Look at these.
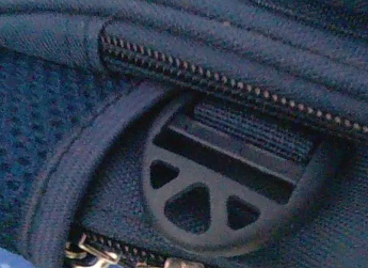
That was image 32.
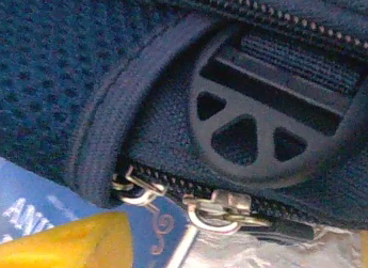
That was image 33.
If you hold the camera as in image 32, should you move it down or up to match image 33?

Down.

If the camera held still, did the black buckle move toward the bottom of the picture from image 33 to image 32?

Yes.

